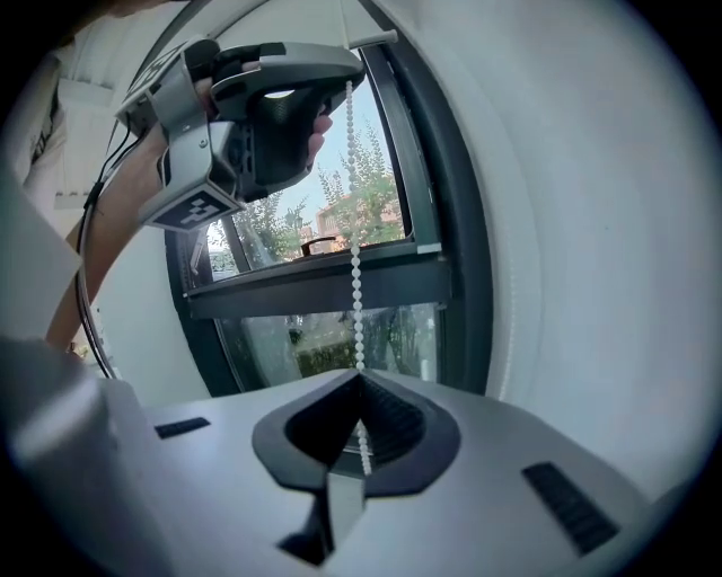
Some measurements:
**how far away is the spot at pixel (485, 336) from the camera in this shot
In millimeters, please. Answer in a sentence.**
From the lens, the spot at pixel (485, 336) is about 174 millimeters away.

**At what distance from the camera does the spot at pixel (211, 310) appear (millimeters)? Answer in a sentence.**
Looking through the camera, the spot at pixel (211, 310) is about 373 millimeters away.

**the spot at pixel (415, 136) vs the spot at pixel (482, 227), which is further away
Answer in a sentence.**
Between the spot at pixel (482, 227) and the spot at pixel (415, 136), the one that lies farther from the camera is the spot at pixel (415, 136).

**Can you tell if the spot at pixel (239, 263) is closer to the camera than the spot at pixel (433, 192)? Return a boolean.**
false

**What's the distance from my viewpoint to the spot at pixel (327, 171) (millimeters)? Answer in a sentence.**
The spot at pixel (327, 171) has a depth from the camera of 434 millimeters.

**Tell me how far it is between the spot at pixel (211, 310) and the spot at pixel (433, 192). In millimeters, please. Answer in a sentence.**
The spot at pixel (211, 310) and the spot at pixel (433, 192) are 569 millimeters apart.

